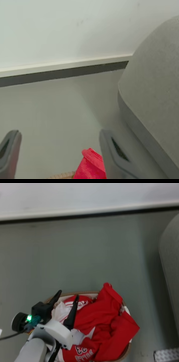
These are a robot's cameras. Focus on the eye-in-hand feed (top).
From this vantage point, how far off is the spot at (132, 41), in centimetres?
82.1

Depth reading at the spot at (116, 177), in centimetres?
8.1

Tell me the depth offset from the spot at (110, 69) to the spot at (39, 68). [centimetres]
-21.1

